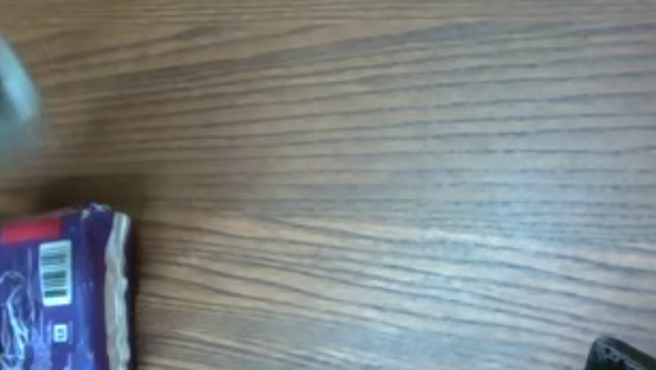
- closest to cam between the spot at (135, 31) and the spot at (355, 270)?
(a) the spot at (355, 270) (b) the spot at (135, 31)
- a
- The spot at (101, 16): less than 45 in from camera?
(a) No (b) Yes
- b
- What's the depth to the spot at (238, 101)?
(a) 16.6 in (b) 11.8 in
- a
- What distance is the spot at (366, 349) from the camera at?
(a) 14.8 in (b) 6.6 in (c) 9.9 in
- a
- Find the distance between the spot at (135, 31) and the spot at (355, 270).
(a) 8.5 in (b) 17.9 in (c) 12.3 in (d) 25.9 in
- a
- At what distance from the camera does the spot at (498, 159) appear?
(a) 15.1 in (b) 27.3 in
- a
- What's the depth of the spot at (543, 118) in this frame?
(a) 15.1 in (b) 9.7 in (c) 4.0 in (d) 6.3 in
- a
